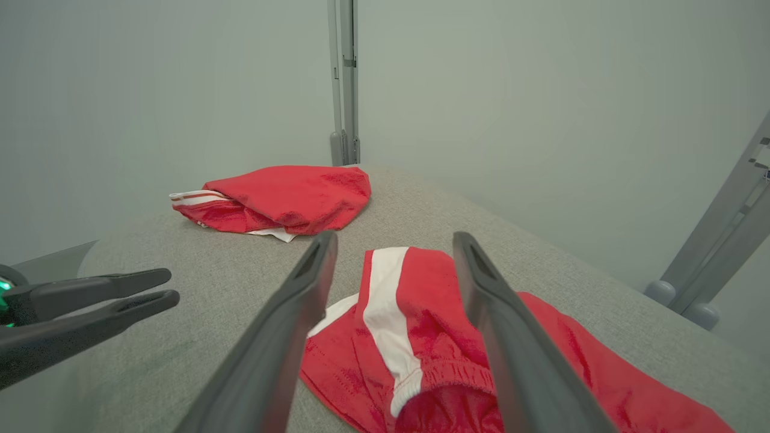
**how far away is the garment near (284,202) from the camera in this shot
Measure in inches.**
Depth: 13.6 in.

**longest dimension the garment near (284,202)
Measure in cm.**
My estimate is 23.7 cm.

